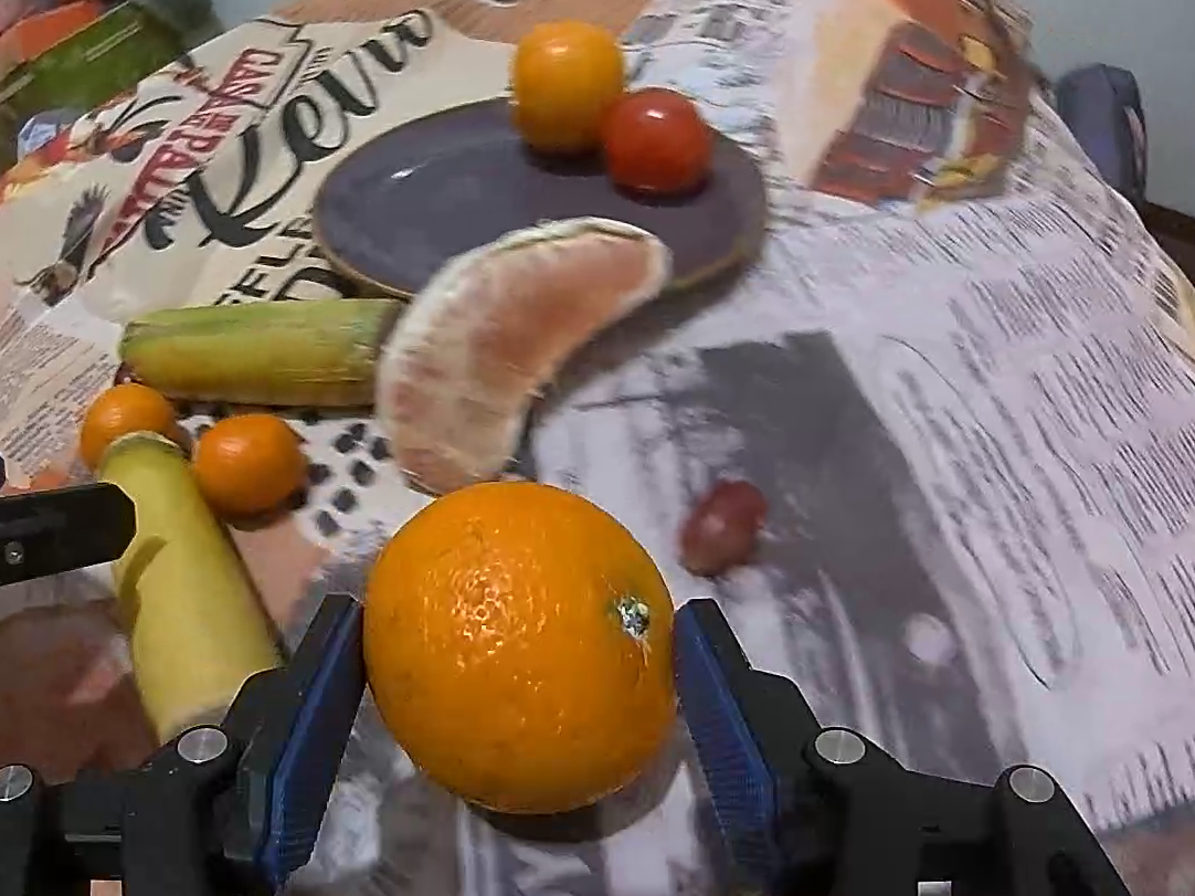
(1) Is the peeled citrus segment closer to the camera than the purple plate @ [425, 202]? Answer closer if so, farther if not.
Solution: closer
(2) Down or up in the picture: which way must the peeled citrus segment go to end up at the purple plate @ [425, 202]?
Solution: up
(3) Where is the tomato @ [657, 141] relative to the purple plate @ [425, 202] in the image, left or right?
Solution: right
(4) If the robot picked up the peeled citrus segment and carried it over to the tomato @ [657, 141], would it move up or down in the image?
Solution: up
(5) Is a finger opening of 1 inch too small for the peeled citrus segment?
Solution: Yes
